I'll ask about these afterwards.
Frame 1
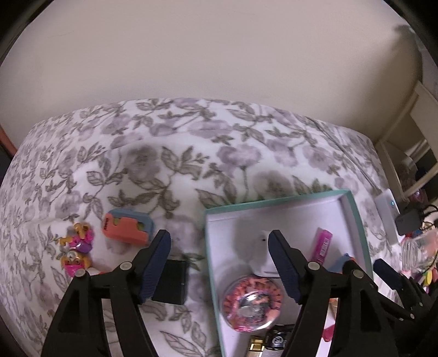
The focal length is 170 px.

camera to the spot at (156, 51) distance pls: 25.2 centimetres.
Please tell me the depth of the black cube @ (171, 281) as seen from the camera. Depth: 15.3 centimetres.
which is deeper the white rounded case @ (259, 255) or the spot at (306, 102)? The spot at (306, 102) is the farther one.
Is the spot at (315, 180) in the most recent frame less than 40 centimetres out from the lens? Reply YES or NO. YES
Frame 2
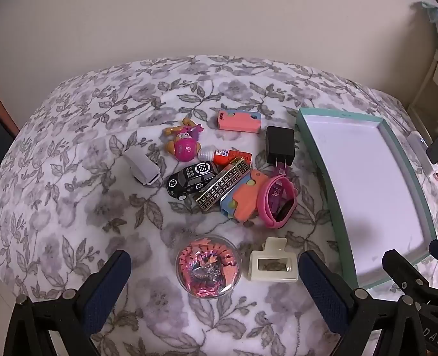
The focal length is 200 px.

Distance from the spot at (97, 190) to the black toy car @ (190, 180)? approx 15.7 centimetres
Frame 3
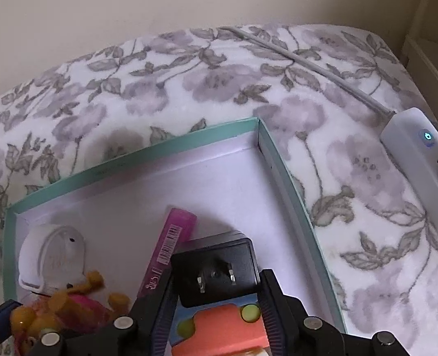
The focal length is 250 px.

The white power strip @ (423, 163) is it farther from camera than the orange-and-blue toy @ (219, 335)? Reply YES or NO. YES
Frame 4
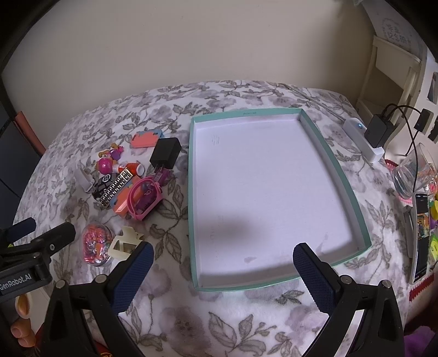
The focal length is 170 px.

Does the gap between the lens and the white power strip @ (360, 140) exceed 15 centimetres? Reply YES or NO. YES
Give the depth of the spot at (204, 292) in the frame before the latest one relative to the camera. The camera is 9.6 centimetres from the spot at (204, 292) in the frame before the latest one.
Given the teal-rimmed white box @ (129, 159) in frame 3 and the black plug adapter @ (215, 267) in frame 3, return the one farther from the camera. The teal-rimmed white box lies farther out.
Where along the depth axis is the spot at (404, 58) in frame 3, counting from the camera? Roughly 32.2 centimetres.
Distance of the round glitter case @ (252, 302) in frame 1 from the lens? The depth is 14.6 centimetres.
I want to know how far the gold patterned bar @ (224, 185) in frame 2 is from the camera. 24.2 centimetres.
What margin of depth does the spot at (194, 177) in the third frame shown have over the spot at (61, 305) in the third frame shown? Looks like 10.1 centimetres.
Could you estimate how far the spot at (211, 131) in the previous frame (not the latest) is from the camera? 17.8 centimetres, roughly.
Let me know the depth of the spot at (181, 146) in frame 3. I'd say 18.1 centimetres.
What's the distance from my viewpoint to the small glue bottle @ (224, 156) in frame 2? Roughly 26.9 centimetres.
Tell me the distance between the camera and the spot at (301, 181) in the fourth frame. 24.1 centimetres, roughly.
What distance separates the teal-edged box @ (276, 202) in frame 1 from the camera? Approximately 20.3 centimetres.
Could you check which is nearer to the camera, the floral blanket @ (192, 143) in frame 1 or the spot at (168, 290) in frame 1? That's the spot at (168, 290) in frame 1.
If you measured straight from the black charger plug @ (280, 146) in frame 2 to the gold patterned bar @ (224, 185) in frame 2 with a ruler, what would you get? About 10.0 centimetres, straight-line.
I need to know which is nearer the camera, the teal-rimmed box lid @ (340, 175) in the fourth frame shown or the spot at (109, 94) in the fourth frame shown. Pretty sure it's the teal-rimmed box lid @ (340, 175) in the fourth frame shown.
